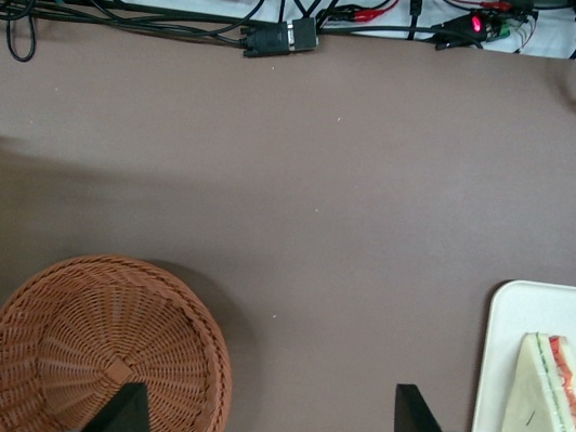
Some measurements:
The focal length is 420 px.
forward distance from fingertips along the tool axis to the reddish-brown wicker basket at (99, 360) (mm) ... 336
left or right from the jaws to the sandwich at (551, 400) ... right
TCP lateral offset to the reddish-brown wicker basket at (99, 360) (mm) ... 241 to the left
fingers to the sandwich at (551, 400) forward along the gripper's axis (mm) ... 262
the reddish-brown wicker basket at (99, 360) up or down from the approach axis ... down
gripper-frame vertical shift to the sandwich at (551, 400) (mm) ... 148 down
